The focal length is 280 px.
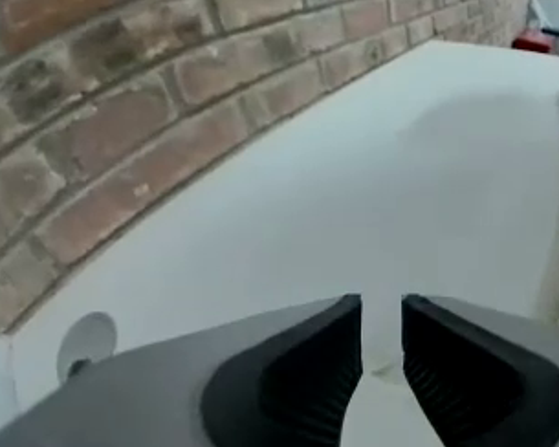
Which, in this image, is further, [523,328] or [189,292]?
[189,292]

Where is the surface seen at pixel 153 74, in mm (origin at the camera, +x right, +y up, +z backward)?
(-121, 124, -229)

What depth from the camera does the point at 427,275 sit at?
0.482 ft

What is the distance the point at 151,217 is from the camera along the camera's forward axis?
28.6 centimetres

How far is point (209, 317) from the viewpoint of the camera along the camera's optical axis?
18.8 cm

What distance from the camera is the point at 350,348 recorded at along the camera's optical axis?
0.103 metres

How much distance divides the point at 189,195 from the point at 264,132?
0.369ft

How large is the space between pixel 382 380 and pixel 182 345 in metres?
0.095

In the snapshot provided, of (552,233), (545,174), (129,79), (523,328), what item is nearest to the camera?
(523,328)

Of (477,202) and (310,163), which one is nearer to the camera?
(477,202)

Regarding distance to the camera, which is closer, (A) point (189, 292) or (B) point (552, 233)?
(B) point (552, 233)

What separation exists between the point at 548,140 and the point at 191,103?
34.8 cm

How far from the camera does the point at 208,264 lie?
21.9 centimetres

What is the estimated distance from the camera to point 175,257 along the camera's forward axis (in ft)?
0.777

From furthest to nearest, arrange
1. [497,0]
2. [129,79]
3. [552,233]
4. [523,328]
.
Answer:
[497,0] > [129,79] > [552,233] > [523,328]

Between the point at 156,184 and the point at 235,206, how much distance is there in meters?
0.090

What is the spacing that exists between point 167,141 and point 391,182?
21.2 centimetres

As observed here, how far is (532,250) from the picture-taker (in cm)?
12.3

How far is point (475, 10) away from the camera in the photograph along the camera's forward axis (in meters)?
0.504

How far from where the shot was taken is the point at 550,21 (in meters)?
0.793

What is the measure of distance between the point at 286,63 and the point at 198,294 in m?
0.262

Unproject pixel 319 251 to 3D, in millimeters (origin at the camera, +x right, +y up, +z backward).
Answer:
(26, -20, -190)

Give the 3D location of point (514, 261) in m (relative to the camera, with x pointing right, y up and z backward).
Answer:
(0.133, -0.030, -0.126)
